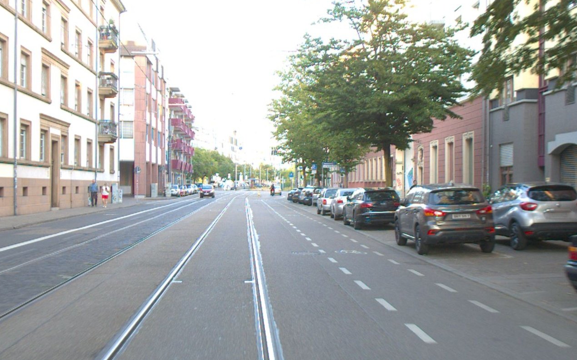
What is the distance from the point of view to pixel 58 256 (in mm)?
15522

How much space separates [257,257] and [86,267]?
144 inches

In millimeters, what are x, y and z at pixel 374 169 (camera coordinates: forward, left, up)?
(62059, -7246, 824)

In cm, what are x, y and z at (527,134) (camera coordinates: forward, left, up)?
(2891, -929, 168)

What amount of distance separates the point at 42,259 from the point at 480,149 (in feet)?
78.7

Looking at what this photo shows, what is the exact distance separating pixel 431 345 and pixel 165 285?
5022 millimetres

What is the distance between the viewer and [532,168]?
2895 cm

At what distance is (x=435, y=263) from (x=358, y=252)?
270cm

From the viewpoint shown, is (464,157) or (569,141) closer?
(569,141)

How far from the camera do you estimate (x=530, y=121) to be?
2836 centimetres

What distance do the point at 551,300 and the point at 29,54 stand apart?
29.9m

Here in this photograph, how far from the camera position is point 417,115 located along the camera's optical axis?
90.4ft

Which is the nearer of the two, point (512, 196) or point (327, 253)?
point (327, 253)

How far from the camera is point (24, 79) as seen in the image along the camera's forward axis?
34.7 meters

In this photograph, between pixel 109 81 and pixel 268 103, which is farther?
pixel 268 103

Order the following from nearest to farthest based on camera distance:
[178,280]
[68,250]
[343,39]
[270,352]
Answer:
[270,352], [178,280], [68,250], [343,39]

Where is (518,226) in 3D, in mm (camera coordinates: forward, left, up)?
(17025, -5284, -1018)

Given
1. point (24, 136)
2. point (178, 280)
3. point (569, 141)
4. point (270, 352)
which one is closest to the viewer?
point (270, 352)

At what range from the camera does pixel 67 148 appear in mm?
42335

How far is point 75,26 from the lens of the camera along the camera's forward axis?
43760mm

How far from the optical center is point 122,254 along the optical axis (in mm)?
15975

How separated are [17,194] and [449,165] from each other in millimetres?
22036

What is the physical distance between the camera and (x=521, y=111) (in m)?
29.3
